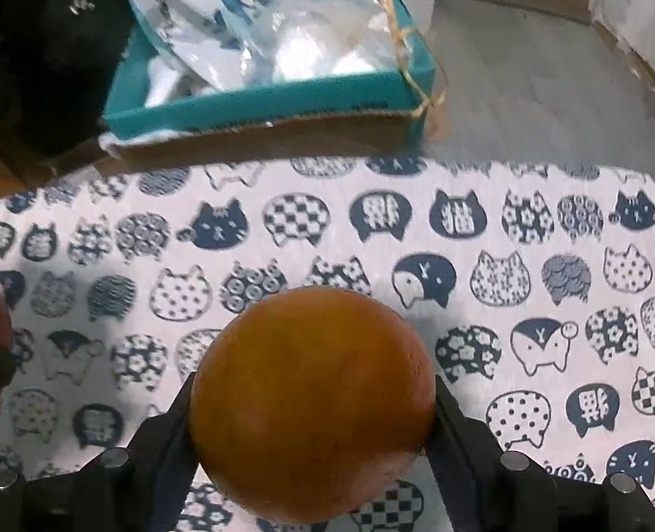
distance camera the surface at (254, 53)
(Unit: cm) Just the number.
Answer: 38.9
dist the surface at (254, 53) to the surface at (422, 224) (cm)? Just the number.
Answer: 29.1
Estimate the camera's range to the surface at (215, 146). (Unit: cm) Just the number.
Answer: 40.9
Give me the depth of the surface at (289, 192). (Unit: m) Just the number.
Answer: 0.253
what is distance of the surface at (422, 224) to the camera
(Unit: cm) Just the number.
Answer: 24.4
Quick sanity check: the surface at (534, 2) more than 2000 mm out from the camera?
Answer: no
